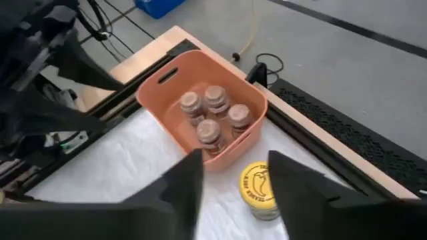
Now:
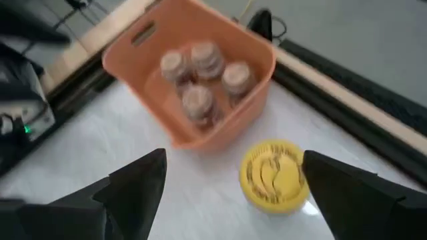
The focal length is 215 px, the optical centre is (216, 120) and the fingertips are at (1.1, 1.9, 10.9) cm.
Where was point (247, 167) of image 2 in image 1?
[244, 178]
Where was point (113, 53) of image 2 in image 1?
[144, 89]
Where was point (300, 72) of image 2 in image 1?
[286, 112]
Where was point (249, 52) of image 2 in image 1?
[249, 96]
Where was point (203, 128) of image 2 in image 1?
[211, 151]
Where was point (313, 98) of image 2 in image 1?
[295, 132]
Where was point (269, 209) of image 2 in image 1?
[257, 205]
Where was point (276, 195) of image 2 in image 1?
[262, 196]
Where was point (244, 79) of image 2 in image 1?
[244, 116]
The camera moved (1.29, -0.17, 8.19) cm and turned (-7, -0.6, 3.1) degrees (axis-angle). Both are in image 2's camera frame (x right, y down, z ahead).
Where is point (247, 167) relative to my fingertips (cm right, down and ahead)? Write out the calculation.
In image 1: (244, 178)
Lens distortion: small
With the camera's turn undone = (244, 178) rotated by (7, 0.6, -3.1) degrees = (248, 149)
Parallax in y = 149 - 167 = -18 px
Pixels from centre = 149 - 120 = 29 px
Depth = (focal length * move down - pixels from centre * move ahead) / parallax = (215 * (-0.17) - 29 * 8.19) / (-18) = (-36.55 - 237.51) / (-18) = -274.06 / (-18) = 15.2 cm
Right of the camera = (x - centre x) * depth / focal length = (247 - 216) * 15.2 / 215 = 2.2 cm
Down from the camera = (y - centre y) * depth / focal length = (167 - 120) * 15.2 / 215 = 3.3 cm
From the fingertips = (right, down, depth) - fingertips = (2.2, 3.3, 15.2) - (1.1, 1.9, 10.9) = (1.1, 1.4, 4.3) cm
Would the fingertips close on that exact spot? no
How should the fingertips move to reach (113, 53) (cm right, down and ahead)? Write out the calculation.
In image 1: (144, 89)
Lens distortion: small
With the camera's turn undone = (144, 89) rotated by (7, 0.6, -3.1) degrees = (142, 66)
Parallax in x = 142 - 113 = 29 px
Pixels from centre = 142 - 216 = -74 px
Depth = (focal length * move right - pixels from centre * move ahead) / parallax = (215 * 1.29 - (-74) * 8.19) / 29 = (277.35 - (-606.06)) / 29 = 883.41 / 29 = 30.5 cm
Right of the camera ≈ -14.7 cm
Down from the camera ≈ -9.6 cm
From the fingertips = (right, down, depth) - fingertips = (-14.7, -9.6, 30.5) - (1.1, 1.9, 10.9) = (-15.8, -11.5, 19.6) cm
Would the fingertips close on that exact spot? no
